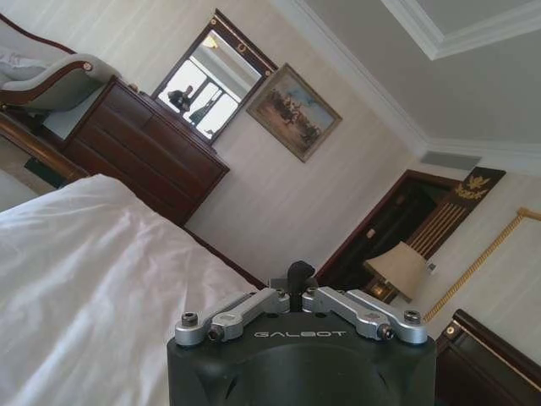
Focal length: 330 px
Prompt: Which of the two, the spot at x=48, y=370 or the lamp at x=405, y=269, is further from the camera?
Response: The lamp at x=405, y=269

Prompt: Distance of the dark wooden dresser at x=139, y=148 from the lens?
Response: 8.6 ft

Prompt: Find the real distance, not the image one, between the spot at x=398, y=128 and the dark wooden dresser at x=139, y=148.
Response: 8.3 ft

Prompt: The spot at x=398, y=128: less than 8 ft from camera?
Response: No

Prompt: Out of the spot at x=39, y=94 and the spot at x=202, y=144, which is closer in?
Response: The spot at x=39, y=94

